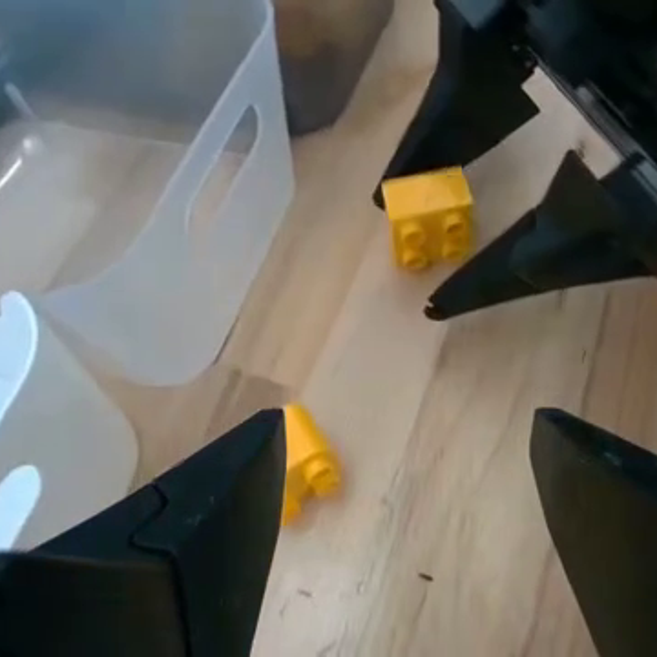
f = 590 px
Aligning the TCP with the smaller yellow brick at x=305, y=464 requires a shift to the left.
Only counting the approach direction, the smaller yellow brick at x=305, y=464 is forward of the fingertip plane by 0.061 m.
In the tool frame, the up-or-down offset from the tool line to the smaller yellow brick at x=305, y=464 is 0.044 m down.
